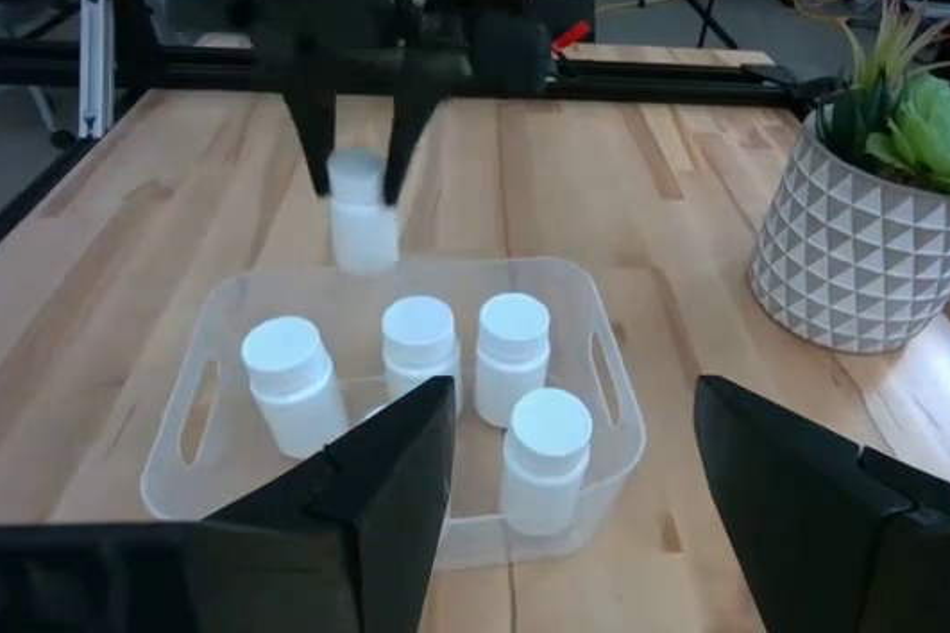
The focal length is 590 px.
> How far is the cap at <288, 363> laterally from where the fingertips are (cm)? Count left as positive.
12.4
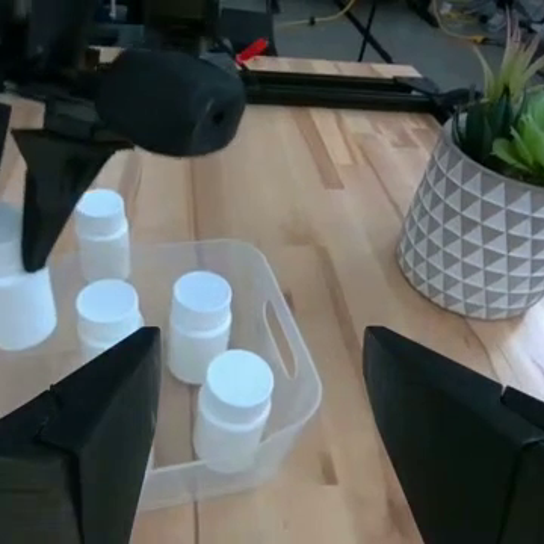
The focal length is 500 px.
> How far is the bottle at <234, 402> laterally from where the fingertips are (cm)? Count left as positive.
0.7
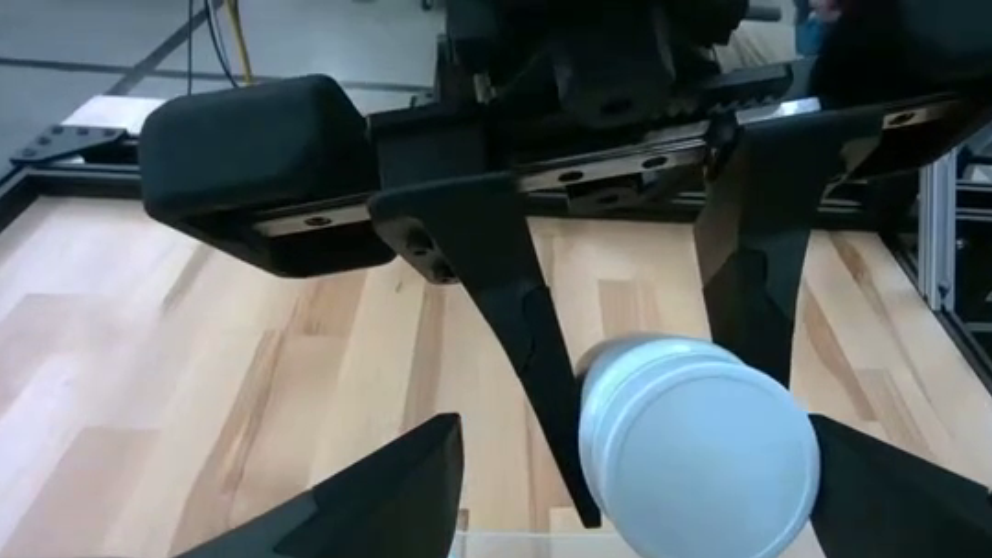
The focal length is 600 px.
> How far is the white cap at <706, 476> laterally from where the fingertips are (cm)? Count left as positive.
-1.1
